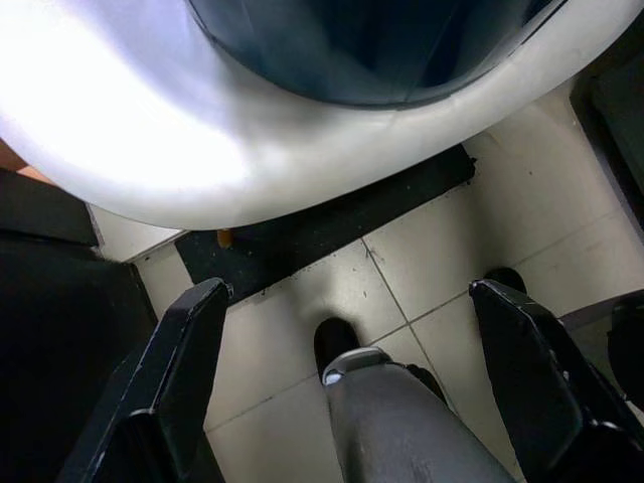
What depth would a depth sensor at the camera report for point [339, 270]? 67.3 cm.
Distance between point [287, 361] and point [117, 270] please They're about 29.6 cm apart.
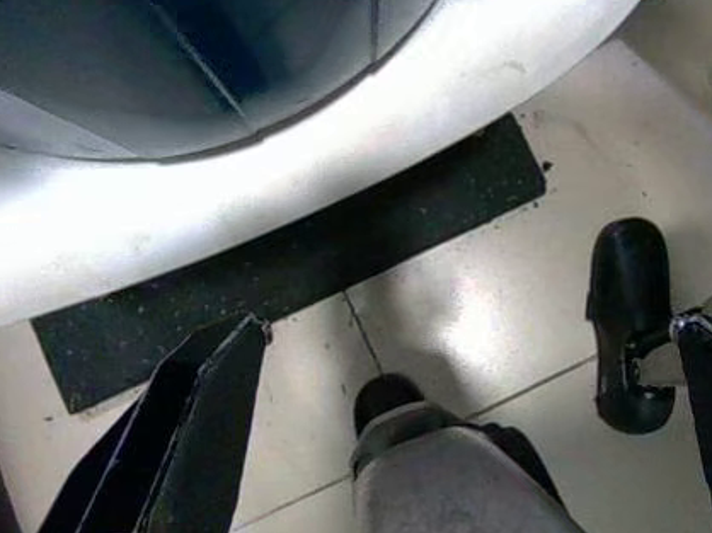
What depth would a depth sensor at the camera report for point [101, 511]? 7.3 cm.
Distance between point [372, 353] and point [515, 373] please They're about 13.5 cm apart.
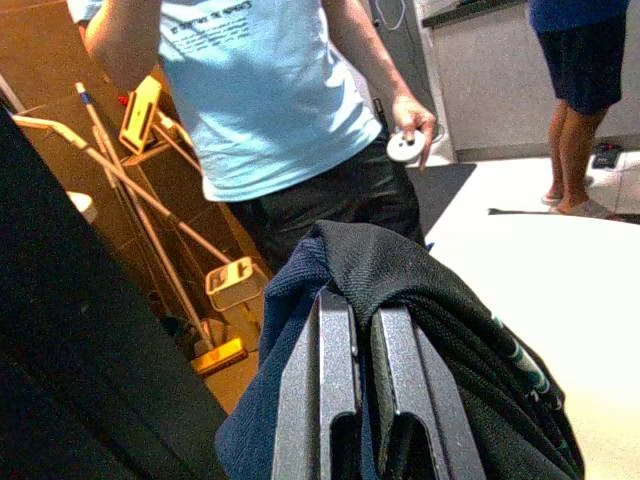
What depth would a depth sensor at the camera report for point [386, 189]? 82.5 cm.
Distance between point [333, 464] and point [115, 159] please They're about 164.4 cm apart.
